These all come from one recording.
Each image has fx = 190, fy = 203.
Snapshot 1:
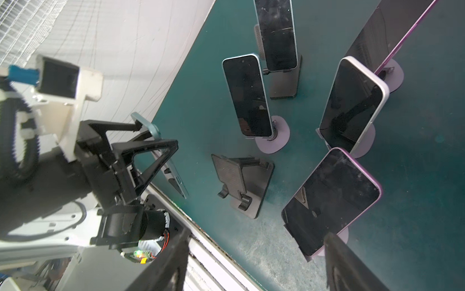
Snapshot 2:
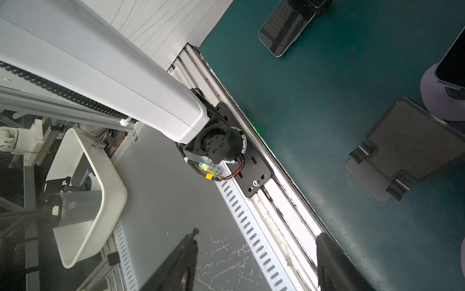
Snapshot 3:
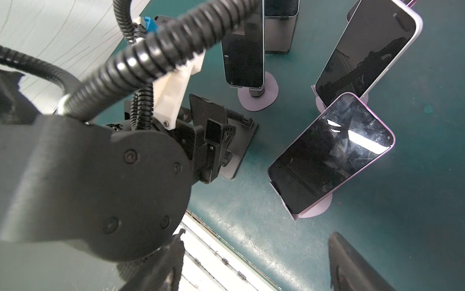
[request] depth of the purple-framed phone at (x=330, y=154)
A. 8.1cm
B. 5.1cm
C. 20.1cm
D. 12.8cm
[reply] C
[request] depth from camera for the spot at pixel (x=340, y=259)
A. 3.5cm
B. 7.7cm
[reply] B
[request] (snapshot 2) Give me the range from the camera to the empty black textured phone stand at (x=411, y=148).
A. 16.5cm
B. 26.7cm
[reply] A
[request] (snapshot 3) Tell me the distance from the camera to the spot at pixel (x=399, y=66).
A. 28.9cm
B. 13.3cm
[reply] A
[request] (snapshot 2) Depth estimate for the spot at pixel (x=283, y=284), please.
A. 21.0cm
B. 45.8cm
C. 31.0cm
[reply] C
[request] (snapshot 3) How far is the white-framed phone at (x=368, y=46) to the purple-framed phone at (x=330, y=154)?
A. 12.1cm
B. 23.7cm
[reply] A
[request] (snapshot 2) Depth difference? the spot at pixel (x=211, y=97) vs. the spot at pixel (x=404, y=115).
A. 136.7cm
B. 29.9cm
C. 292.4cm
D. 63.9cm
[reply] B
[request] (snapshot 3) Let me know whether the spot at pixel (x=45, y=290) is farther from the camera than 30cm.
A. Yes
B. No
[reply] A
